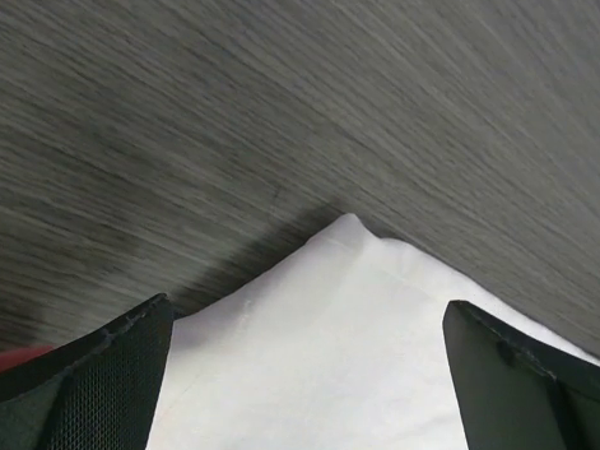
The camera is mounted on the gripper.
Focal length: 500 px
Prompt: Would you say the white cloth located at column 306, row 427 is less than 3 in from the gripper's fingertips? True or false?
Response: False

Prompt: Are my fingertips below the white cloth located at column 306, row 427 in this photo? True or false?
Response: False

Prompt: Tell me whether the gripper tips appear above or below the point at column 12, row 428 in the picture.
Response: Above

